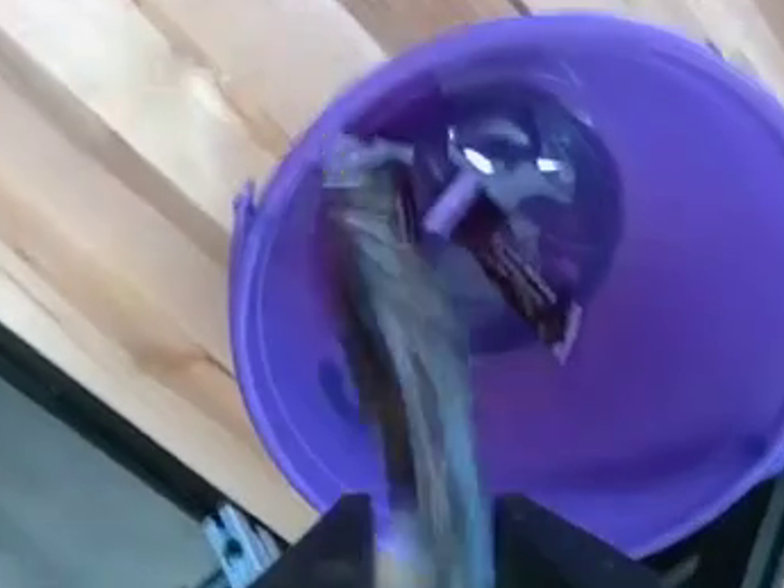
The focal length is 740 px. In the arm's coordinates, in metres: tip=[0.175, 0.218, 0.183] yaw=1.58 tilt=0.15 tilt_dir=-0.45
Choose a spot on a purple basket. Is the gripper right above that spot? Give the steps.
Purple basket: pixel (769, 262)
Where the gripper would land: (433, 231)
Error right in the picture ≈ 0.083 m
Error up in the picture ≈ 0.012 m, ignoring height (the point only appears below the landing spot because of the viewpoint)
Picture right, in the arm's axes = (cos(yaw), sin(yaw)) = (cos(1.58), sin(1.58)) = (-0.009, 1.000)
Picture up, in the arm's axes = (-sin(yaw), cos(yaw)) = (-1.000, -0.009)
Move = error right * picture right + error up * picture up = 0.083 * (-0.009, 1.000) + 0.012 * (-1.000, -0.009) = (-0.013, 0.083) m
Target = tip + move = (0.175, 0.218) + (-0.013, 0.083) = (0.162, 0.301) m
Length of the move = sqrt((-0.013)^2 + 0.083^2) = 0.084 m
Lined up (within 0.02 m)? 0.084 >= 0.02, so no
